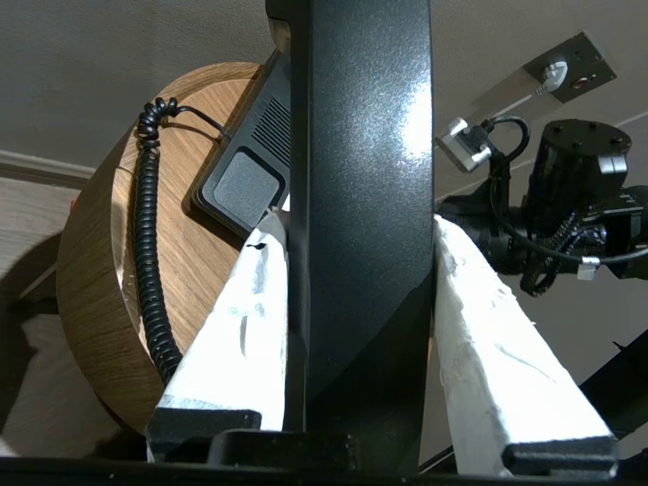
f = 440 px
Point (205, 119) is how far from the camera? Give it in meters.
approx. 0.401 meters

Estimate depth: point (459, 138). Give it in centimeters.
approx. 36.5 centimeters

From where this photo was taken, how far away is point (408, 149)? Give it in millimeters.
approx. 118 millimeters

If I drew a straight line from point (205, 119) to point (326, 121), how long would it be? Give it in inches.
approx. 12.5 inches

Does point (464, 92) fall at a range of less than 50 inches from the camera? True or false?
true

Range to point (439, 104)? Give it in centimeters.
approx. 77.1 centimeters

